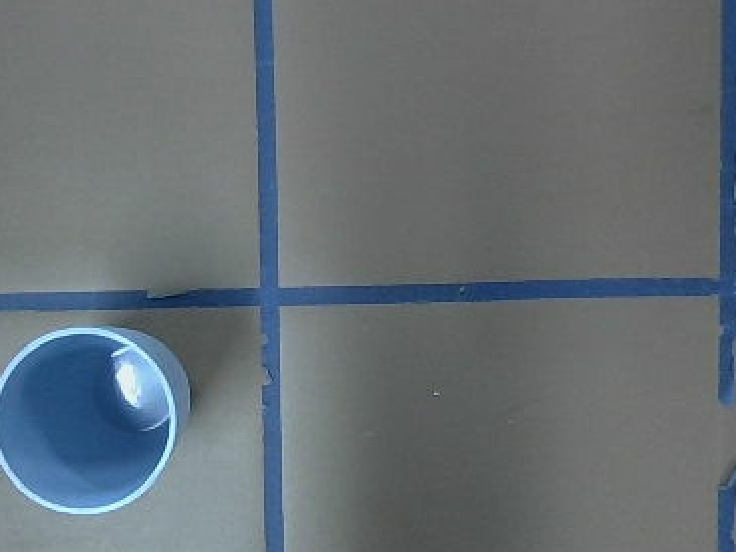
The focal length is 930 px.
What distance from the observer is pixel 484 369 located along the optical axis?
0.49 metres

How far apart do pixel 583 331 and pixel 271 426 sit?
17.2 centimetres

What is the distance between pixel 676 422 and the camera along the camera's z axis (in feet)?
1.64

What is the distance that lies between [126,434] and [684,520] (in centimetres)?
29.9

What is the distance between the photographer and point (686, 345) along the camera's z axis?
498 mm

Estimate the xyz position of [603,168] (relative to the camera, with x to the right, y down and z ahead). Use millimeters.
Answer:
(122, -56, 495)

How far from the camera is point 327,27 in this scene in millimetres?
489

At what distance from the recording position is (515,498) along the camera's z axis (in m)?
0.50

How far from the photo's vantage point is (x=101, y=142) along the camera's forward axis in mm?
485

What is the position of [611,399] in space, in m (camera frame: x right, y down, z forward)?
(0.128, 0.066, 0.497)

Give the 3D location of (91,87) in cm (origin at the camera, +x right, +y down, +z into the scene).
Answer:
(-14.3, -9.8, 48.4)

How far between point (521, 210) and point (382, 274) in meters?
0.08

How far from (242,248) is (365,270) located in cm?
6.6

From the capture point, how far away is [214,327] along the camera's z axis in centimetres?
48.9

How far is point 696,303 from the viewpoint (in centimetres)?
49.8

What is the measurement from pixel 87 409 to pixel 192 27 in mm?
206

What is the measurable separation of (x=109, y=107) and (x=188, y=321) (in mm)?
118

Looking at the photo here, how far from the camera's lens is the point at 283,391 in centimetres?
49.1
